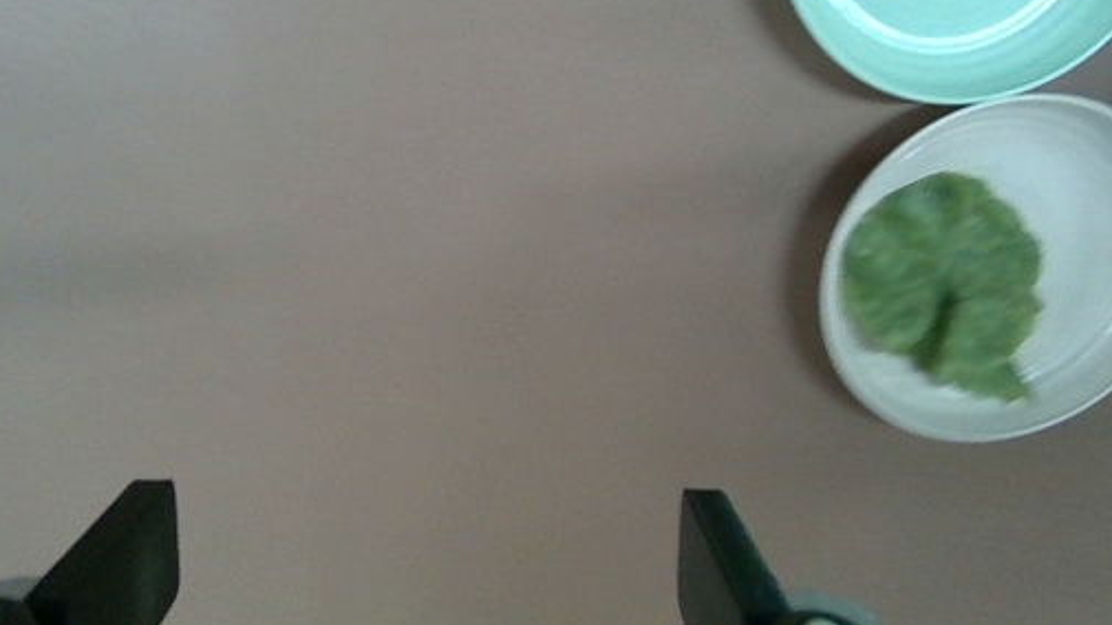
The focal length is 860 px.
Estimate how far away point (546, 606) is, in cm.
54.7
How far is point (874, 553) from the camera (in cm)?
53.9
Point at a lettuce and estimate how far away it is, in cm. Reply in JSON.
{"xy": [947, 281], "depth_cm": 46.7}
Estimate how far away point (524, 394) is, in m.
0.504
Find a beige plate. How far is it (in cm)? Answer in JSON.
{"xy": [1093, 221], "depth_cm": 46.7}
